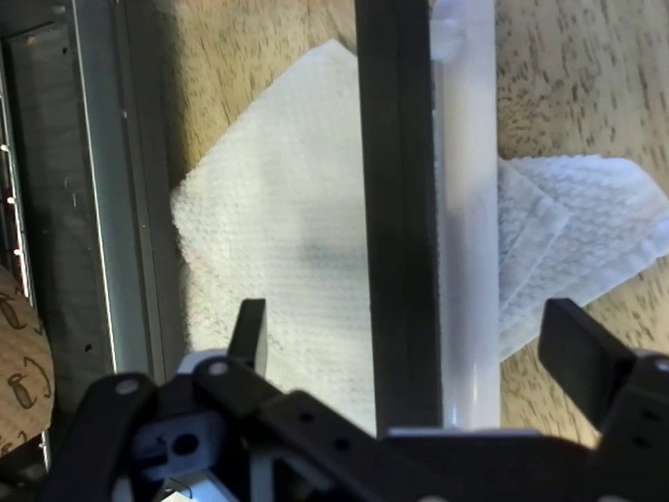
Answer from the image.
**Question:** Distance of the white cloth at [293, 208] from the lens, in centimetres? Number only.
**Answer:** 24.2

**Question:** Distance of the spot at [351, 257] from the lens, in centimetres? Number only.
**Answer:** 23.2

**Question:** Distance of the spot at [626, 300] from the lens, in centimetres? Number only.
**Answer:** 20.4

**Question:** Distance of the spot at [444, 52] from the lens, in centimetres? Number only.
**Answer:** 18.9

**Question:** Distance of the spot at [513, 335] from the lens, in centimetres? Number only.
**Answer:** 21.9

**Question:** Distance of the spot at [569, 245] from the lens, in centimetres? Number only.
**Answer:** 20.1

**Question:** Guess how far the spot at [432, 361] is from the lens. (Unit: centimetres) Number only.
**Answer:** 17.7

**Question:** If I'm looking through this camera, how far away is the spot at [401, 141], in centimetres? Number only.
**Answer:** 17.3

